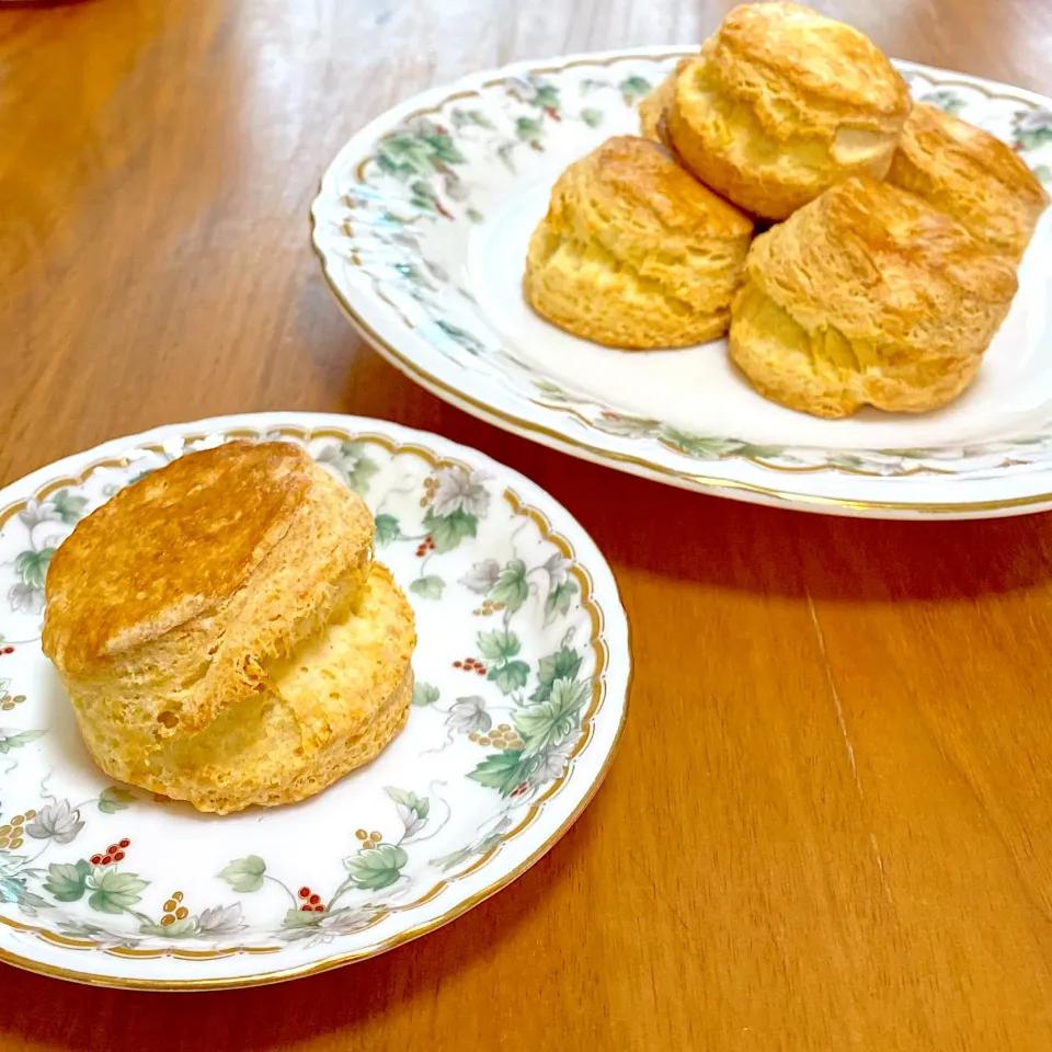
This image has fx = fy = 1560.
Depth of the scone at pixel x=230, y=629 from the viewer, in centimetres? 26.5 cm
What's the distance to point x=227, y=630 from the camera position, in centimetres? 26.5 cm
Where along the depth axis is point x=987, y=814, counting from the camera, in centimetres? 29.0 cm
Estimate the camera's range to point x=530, y=701. (in centimetres) 29.6 cm
Find the depth of point x=693, y=884. (in centimetres) 27.7 cm
